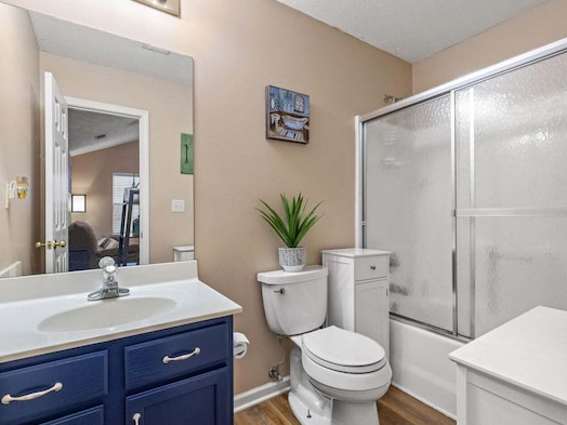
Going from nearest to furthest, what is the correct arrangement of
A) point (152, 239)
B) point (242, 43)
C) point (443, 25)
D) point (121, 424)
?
point (121, 424)
point (152, 239)
point (242, 43)
point (443, 25)

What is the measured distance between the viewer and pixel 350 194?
2.27m

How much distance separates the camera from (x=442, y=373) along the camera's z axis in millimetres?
1755

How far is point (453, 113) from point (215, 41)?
1414 millimetres

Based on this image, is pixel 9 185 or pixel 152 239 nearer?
pixel 9 185

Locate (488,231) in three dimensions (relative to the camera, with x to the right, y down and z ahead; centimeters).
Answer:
(111, 11, 167)

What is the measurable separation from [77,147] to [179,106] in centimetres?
50

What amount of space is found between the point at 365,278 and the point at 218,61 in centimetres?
152

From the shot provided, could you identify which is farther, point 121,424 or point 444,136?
point 444,136

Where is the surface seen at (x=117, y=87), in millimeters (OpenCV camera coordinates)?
(-774, -585, 1436)

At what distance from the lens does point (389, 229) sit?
217 centimetres

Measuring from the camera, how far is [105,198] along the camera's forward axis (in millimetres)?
1416

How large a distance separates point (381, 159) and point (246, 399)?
1.78m

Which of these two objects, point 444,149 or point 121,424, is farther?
point 444,149

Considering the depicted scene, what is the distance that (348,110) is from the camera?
227 centimetres

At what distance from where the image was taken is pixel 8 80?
1206 mm

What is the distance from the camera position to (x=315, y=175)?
209cm

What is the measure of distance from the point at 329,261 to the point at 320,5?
63.8 inches

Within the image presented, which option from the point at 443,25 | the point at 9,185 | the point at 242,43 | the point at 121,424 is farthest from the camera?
the point at 443,25

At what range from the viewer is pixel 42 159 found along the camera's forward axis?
1285 millimetres

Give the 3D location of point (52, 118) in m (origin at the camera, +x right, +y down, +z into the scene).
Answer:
(-0.97, -0.40, 1.29)

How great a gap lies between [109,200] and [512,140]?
2.03m

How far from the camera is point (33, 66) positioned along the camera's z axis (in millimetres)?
1270
